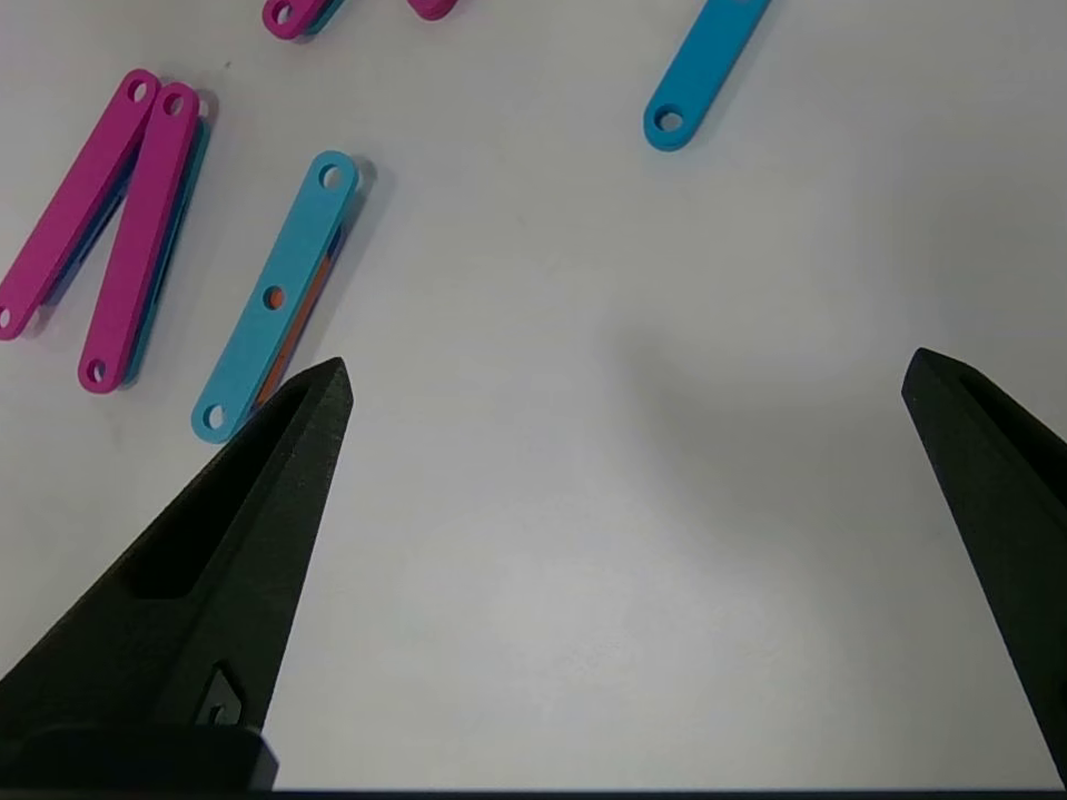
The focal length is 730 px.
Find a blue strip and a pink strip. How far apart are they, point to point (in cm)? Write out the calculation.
Blue strip: at (697, 80), depth ≈ 24.3 cm
Pink strip: at (114, 139), depth ≈ 29.5 cm
Difference across the image ≈ 23.0 cm
Depth difference = 29.5 − 24.3 = 5.2 cm
Distance = √(difference across the image² + depth difference²) = √(23.0² + 5.2²) = 23.6 cm
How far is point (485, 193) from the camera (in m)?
0.266
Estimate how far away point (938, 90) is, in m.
0.231
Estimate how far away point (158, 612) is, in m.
0.073
